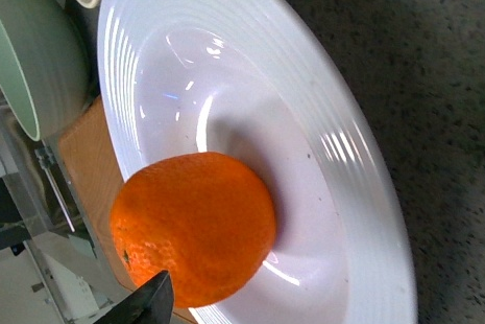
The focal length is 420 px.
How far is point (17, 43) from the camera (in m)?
0.28
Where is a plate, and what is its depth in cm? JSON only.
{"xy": [211, 65], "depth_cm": 17.8}
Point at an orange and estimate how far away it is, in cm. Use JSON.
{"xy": [192, 216], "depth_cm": 16.8}
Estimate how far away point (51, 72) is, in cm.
30.3
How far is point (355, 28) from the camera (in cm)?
13.3
